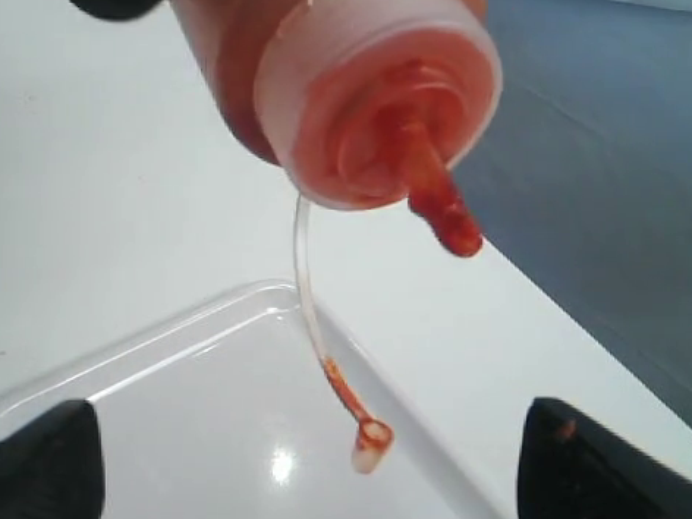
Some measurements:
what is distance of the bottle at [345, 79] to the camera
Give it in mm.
128 mm
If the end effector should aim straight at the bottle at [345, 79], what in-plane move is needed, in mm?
right: 7 mm, up: 63 mm
